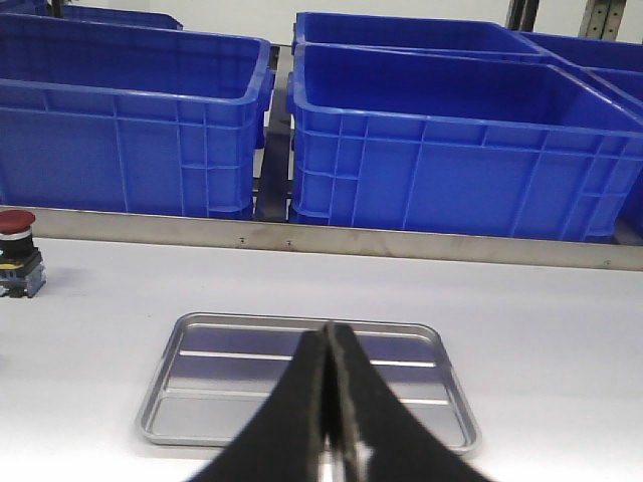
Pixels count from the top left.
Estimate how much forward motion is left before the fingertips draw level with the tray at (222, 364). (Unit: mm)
242 mm along the approach axis.

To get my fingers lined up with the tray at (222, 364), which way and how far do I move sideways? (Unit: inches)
I'd say 3.3 in to the left.

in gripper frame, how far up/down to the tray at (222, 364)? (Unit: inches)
You'd move 6.8 in down.

